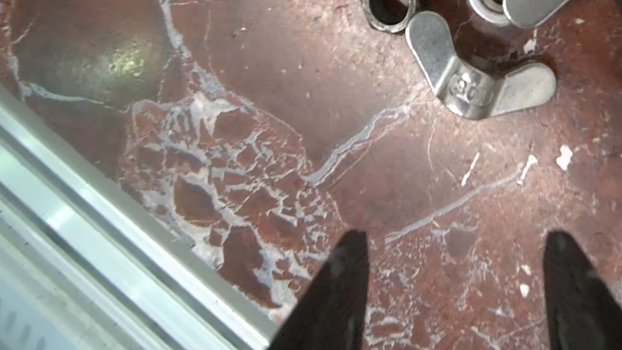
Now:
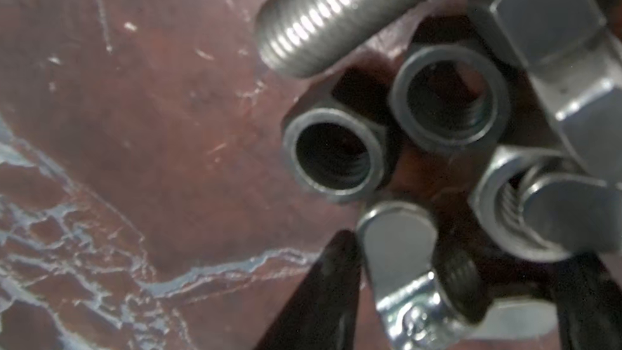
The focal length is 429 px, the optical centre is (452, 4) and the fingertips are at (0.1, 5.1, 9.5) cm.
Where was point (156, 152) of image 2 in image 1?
[301, 69]
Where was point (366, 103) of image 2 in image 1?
out of view
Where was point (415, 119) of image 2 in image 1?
out of view
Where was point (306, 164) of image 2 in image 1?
[376, 13]
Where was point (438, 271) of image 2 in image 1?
[462, 56]
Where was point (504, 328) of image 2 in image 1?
[520, 96]
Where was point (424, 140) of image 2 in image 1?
out of view
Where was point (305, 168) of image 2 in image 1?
[376, 16]
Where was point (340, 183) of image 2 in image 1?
[395, 21]
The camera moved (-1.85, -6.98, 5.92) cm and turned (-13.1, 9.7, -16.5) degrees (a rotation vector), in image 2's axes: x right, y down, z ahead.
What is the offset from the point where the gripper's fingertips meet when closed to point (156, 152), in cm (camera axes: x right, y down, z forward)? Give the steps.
Same point in image 1: (301, 69)
Lens distortion: small
With the camera's turn undone = (301, 69) rotated by (13.1, -9.7, 16.5) degrees = (214, -88)
Disparity in y = -88 − 152 = -240 px
Pixels from centre = -88 − 4 = -92 px
Depth = (focal length × move down − pixels from centre × move ahead) ÷ disparity = (429 × (-6.98) − (-92) × 5.92) ÷ (-240) = (-2994.42 − (-544.64)) ÷ (-240) = -2449.78 ÷ (-240) = 10.2 cm
Right of the camera ≈ -7.1 cm
Down from the camera ≈ 3.3 cm
From the fingertips = (right, down, depth) − fingertips = (-7.1, 3.3, 10.2) − (0.1, 5.1, 9.5) = (-7.2, -1.8, 0.7) cm
Between the fingers? no
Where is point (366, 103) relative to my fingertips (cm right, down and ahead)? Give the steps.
Same point in image 1: out of view, so can't triangulate
Depth by eye ≈ 8.1 cm
Right of the camera ≈ -1.6 cm
Down from the camera ≈ 1.7 cm
From the fingertips = (right, down, depth) − fingertips = (-1.6, 1.7, 8.1) − (0.1, 5.1, 9.5) = (-1.7, -3.4, -1.4) cm
Between the fingers? no
